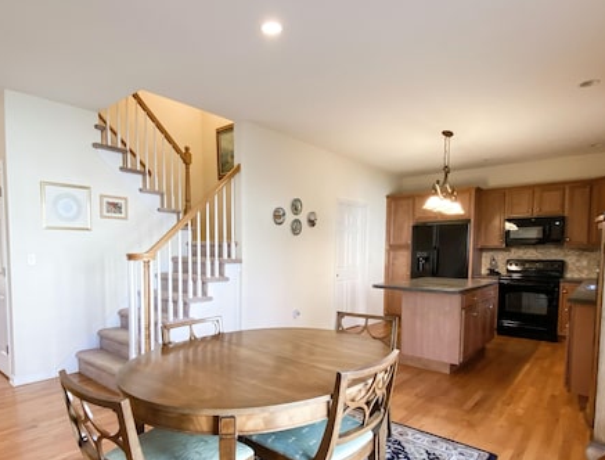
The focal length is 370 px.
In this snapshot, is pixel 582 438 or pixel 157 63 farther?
pixel 157 63

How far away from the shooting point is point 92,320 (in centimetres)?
376

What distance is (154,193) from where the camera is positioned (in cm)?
437

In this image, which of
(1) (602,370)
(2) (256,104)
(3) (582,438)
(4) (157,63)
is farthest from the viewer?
(2) (256,104)

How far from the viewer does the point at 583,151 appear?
5.42m

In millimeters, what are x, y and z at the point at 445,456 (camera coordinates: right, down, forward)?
(867, 1384, 2119)

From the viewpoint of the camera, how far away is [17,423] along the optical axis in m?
2.47

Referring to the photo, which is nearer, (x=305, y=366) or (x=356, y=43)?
(x=305, y=366)

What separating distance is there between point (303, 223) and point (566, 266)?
397 cm

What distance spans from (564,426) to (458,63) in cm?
277

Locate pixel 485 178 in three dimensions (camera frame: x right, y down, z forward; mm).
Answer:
(3048, -827, 6347)

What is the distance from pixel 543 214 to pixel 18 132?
6.52m

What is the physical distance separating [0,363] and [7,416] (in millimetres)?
1292

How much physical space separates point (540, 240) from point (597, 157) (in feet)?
4.57

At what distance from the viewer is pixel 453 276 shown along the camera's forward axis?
5.92 meters

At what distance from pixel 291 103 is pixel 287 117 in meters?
0.39

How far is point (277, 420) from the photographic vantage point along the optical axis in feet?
4.05

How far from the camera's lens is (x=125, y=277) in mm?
4092

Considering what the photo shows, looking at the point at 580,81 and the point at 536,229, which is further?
the point at 536,229

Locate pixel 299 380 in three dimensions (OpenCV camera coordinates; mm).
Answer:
(-13, 632, 1470)

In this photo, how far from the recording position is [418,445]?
2.25 meters

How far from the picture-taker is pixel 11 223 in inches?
131

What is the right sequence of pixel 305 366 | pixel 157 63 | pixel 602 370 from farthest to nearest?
1. pixel 157 63
2. pixel 602 370
3. pixel 305 366
